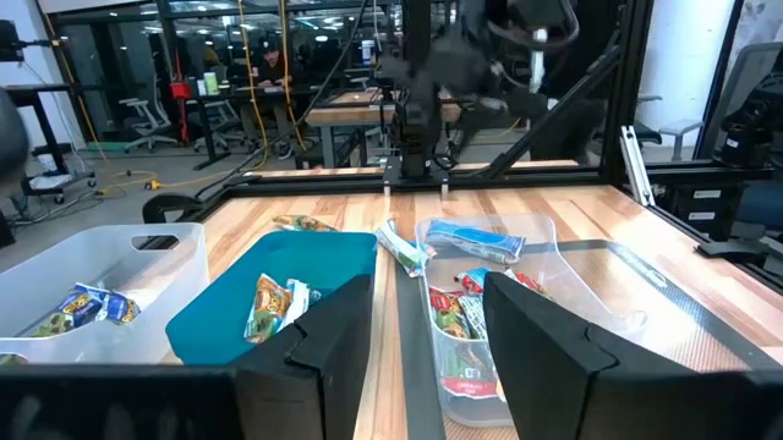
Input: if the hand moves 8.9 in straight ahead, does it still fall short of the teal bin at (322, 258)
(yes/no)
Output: yes
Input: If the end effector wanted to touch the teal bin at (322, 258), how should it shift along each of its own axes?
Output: left: 91 mm; down: 130 mm; forward: 302 mm
